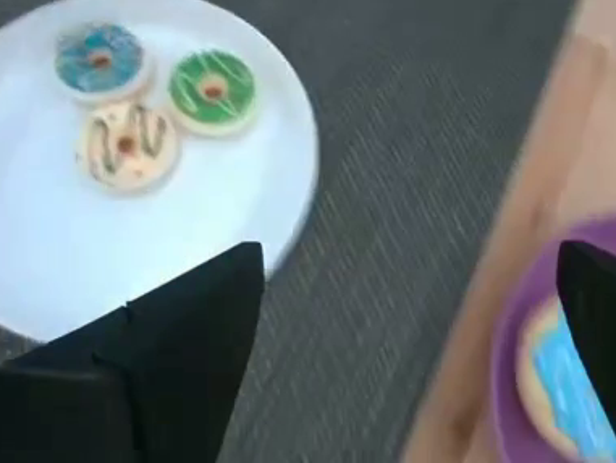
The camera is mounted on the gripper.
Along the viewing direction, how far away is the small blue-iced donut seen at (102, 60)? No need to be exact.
Approx. 28 cm
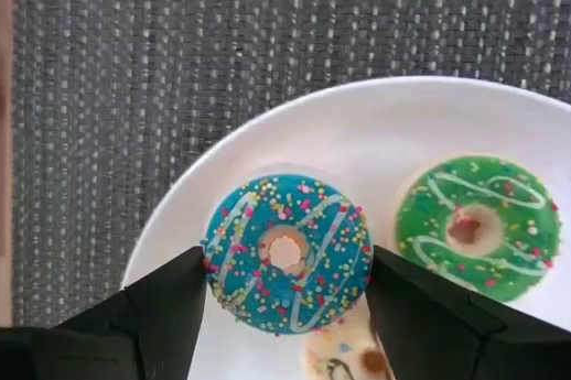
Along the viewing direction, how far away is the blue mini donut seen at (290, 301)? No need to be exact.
Approx. 9 cm
